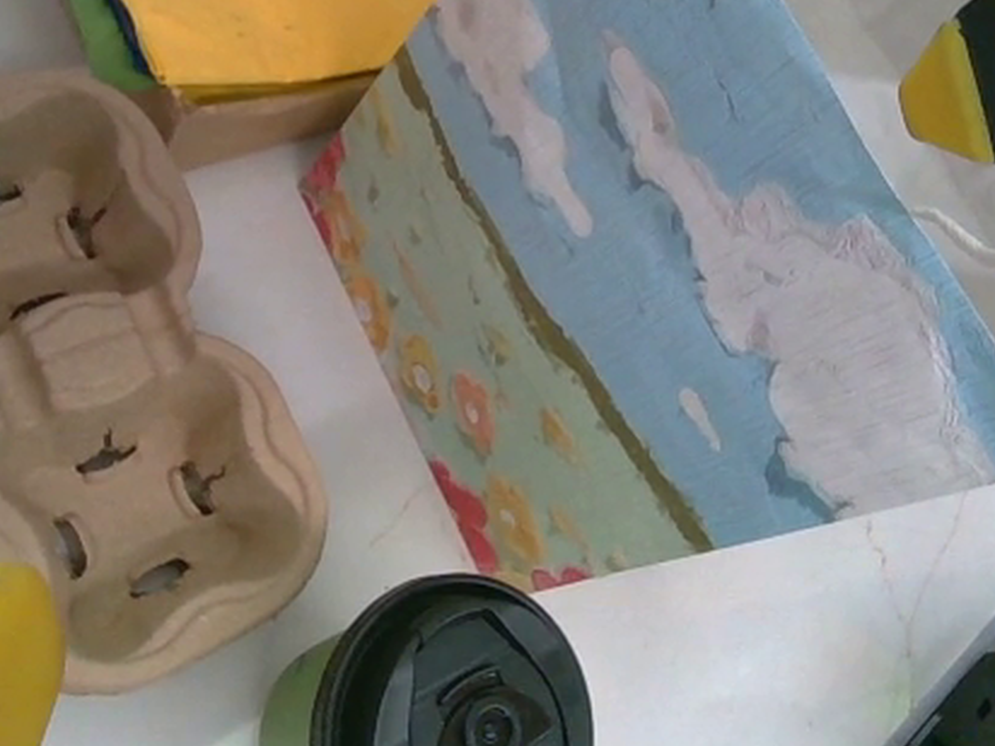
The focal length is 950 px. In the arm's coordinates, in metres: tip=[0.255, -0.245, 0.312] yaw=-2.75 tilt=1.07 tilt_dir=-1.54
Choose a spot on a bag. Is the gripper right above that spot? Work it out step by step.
Bag: pixel (684, 235)
Spot straight below the gripper: (66, 738)
Offset right in the image ~ 0.107 m
Offset up in the image ~ 0.120 m
Image right, in the arm's axes = (cos(yaw), sin(yaw)) = (cos(-2.75), sin(-2.75)) = (-0.924, -0.382)
Image up, in the arm's axes = (-sin(yaw), cos(yaw)) = (0.382, -0.924)
Move = offset right * image right + offset up * image up = 0.107 * (-0.924, -0.382) + 0.120 * (0.382, -0.924) = (-0.053, -0.152) m
Goal = tip + move = (0.255, -0.245) + (-0.053, -0.152) = (0.202, -0.397) m
Length of the move = sqrt((-0.053)**2 + (-0.152)**2) = 0.161 m
Lined up (within 0.02 m)? 0.161 >= 0.02, so no
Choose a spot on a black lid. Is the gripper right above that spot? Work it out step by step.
Black lid: pixel (460, 710)
Spot straight below the gripper: (66, 738)
Offset right in the image ~ 0.084 m
Offset up in the image ~ 0.003 m
Image right, in the arm's axes = (cos(yaw), sin(yaw)) = (cos(-2.75), sin(-2.75)) = (-0.924, -0.382)
Image up, in the arm's axes = (-sin(yaw), cos(yaw)) = (0.382, -0.924)
Move = offset right * image right + offset up * image up = 0.084 * (-0.924, -0.382) + 0.003 * (0.382, -0.924) = (-0.076, -0.035) m
Goal = tip + move = (0.255, -0.245) + (-0.076, -0.035) = (0.179, -0.280) m
Length of the move = sqrt((-0.076)**2 + (-0.035)**2) = 0.084 m
Lined up (within 0.02 m)? 0.084 >= 0.02, so no
